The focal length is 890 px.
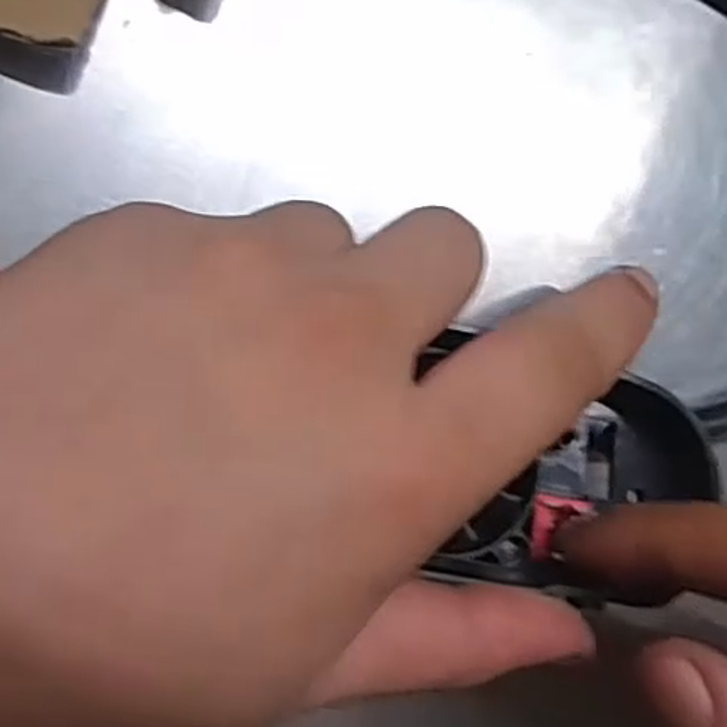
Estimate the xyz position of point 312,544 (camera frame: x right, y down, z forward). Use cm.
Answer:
(-0.8, 2.6, 13.5)

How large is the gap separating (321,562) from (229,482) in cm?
1.9

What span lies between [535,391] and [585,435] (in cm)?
4.7

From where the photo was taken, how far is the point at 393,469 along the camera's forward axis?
14.1 centimetres

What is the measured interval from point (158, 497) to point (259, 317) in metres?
0.03

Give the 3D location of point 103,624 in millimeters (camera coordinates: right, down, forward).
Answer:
(-37, 36, 128)

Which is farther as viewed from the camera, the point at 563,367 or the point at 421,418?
the point at 563,367

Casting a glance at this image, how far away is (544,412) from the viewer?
0.16 m

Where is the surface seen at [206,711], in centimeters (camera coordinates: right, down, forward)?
(-2.4, 5.2, 14.1)

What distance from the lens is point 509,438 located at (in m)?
0.16

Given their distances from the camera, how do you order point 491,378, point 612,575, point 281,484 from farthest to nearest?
point 612,575 → point 491,378 → point 281,484

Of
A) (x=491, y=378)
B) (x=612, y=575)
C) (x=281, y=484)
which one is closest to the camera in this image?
(x=281, y=484)

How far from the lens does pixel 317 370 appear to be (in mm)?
136

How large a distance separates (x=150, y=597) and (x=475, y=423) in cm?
5.9

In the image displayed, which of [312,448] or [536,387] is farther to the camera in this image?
[536,387]

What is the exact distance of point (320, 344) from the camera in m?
0.14

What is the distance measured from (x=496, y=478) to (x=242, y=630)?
50 mm

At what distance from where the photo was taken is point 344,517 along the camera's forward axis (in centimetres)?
13.7

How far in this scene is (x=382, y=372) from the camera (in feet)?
0.47

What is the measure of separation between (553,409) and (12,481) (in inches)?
3.64

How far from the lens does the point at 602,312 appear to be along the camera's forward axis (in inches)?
7.26

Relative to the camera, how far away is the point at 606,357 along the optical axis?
177 mm

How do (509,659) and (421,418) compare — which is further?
(509,659)
